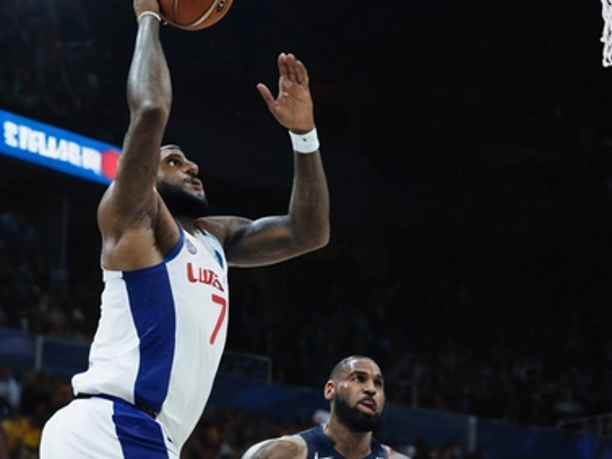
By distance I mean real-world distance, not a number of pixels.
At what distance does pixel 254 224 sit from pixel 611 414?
13761 millimetres

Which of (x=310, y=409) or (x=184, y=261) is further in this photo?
(x=310, y=409)

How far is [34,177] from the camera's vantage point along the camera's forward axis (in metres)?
18.3

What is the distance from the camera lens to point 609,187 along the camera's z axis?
794 inches

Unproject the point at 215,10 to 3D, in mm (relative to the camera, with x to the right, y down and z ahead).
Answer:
(-281, -678, 4160)

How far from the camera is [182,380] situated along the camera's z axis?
3705 mm

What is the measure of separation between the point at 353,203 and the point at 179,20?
54.7 ft

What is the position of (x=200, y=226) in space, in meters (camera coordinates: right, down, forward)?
(-0.33, -0.01, 4.23)

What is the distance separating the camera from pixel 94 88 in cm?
1875

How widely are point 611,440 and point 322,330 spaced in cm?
427

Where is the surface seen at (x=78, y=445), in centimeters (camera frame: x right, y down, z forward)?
(-61, 58, 358)

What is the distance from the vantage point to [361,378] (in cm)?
529

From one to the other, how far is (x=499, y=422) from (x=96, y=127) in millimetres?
6717

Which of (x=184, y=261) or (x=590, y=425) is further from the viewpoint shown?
(x=590, y=425)

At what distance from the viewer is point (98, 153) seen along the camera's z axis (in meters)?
17.9

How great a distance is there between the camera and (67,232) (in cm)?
1909

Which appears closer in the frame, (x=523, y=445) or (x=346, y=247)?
(x=523, y=445)

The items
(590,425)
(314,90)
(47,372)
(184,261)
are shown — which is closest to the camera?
(184,261)

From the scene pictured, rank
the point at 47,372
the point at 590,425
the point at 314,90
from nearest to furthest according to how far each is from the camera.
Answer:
the point at 47,372
the point at 590,425
the point at 314,90

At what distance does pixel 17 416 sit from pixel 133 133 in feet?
32.9

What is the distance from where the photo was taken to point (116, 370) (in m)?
3.67

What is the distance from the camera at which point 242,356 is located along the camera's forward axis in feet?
54.5

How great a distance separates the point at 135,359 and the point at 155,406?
14 cm
